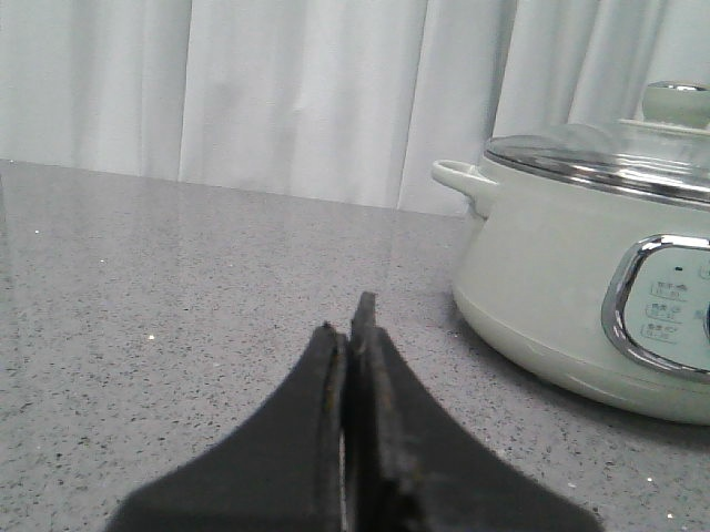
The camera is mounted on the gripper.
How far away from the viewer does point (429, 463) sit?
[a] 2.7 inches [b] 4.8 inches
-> [a] 2.7 inches
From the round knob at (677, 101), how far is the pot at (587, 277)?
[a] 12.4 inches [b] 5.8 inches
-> [b] 5.8 inches
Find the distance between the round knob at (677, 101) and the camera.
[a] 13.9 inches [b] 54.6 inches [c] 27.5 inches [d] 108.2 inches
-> [a] 13.9 inches
